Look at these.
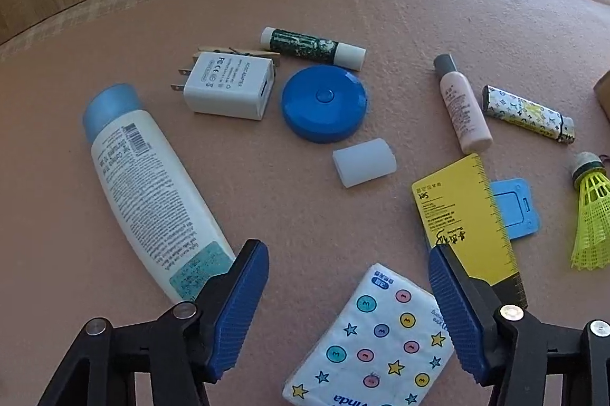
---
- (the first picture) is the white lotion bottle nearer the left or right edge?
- right
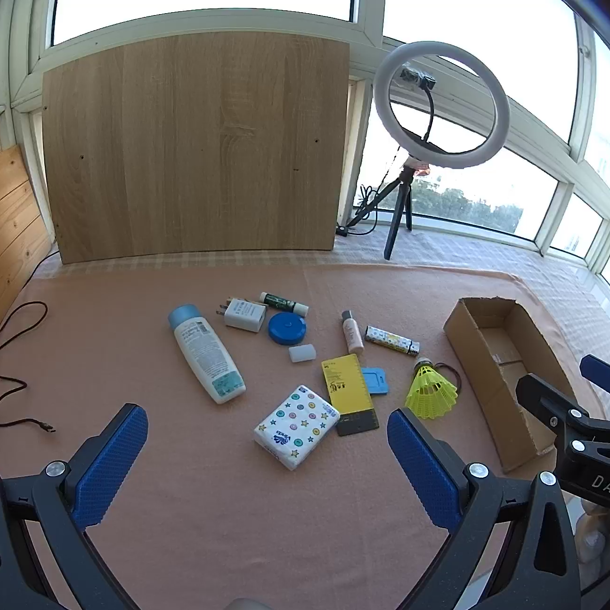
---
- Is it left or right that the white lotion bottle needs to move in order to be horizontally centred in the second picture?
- right
